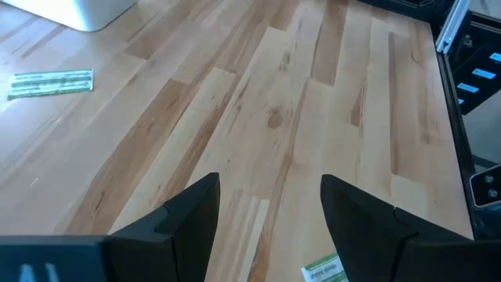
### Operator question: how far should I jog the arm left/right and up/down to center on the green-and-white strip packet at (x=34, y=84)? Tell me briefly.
Needs 27.3 centimeters left and 1.9 centimeters up to point at the green-and-white strip packet at (x=34, y=84).

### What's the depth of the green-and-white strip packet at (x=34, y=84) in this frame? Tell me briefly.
30.2 centimeters or so.

